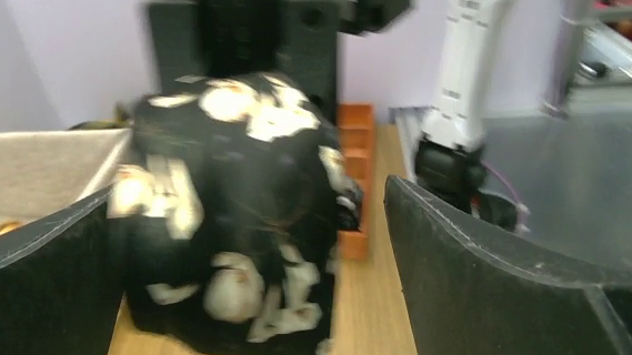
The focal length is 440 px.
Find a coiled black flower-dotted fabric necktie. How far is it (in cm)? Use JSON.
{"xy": [223, 209], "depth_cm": 11.4}
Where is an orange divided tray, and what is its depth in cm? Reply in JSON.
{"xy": [357, 117], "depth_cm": 85.2}
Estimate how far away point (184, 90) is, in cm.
14.2
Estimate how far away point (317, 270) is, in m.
0.120
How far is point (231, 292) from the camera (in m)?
0.113
